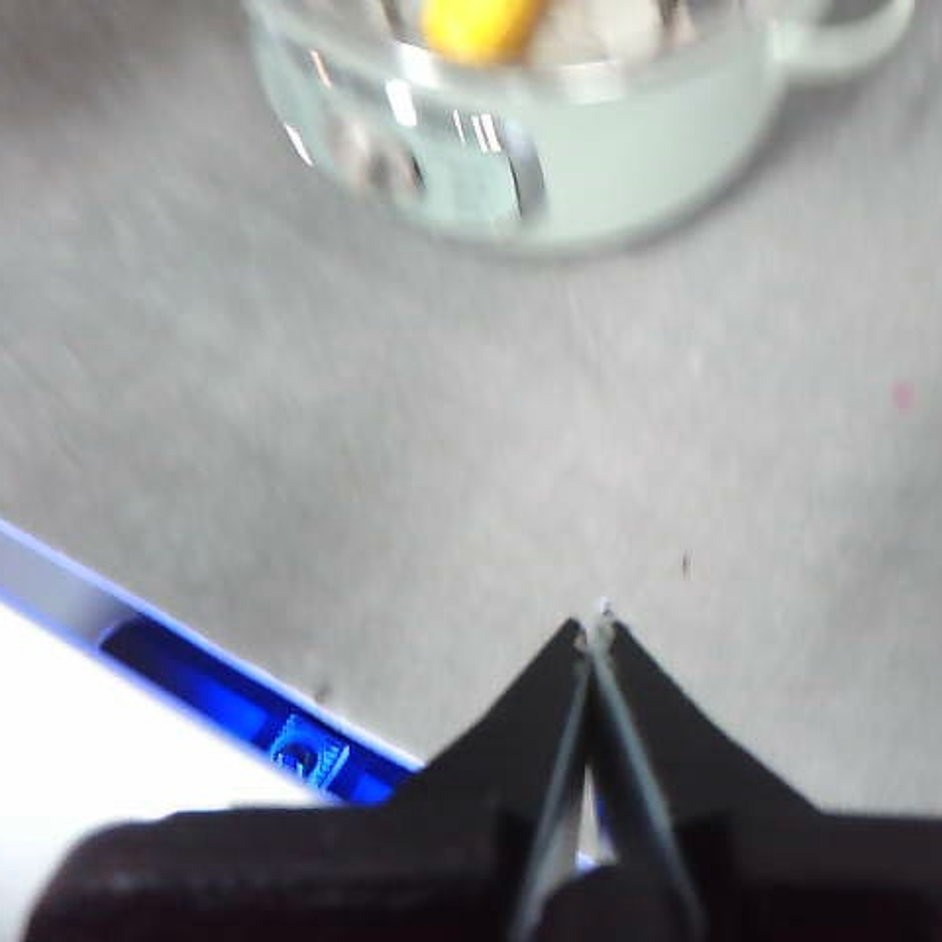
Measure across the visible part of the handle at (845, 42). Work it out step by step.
Actual size ≈ 4.9 cm
Opposite edges: (773, 55), (903, 33)
Apparent size = √((903 − 773)² + (55 − 33)²) = 132 px
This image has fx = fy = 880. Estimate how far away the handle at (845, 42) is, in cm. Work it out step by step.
Depth = focal length × actual size / apparent size = 880 × 4.9 / 132 = 32.7 cm
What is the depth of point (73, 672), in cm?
36.8
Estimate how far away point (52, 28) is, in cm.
43.3
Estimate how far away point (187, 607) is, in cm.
37.4
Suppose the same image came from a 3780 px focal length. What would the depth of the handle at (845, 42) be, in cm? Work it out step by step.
Depth = focal length × actual size / apparent size = 3780 × 4.9 / 132 = 140.3 cm
